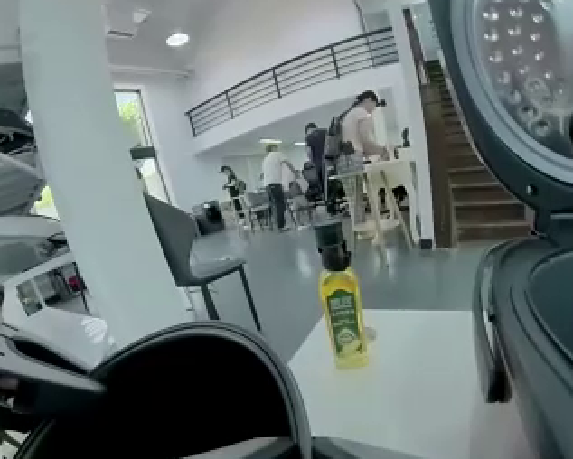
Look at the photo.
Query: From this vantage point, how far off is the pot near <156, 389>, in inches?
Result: 6.1 inches
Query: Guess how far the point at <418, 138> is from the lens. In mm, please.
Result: 2018 millimeters
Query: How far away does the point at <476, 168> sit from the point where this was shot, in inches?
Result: 97.5 inches
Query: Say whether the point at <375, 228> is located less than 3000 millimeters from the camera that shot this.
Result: yes
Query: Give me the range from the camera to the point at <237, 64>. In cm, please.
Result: 584.7 centimeters
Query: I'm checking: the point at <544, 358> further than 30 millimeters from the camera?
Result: yes
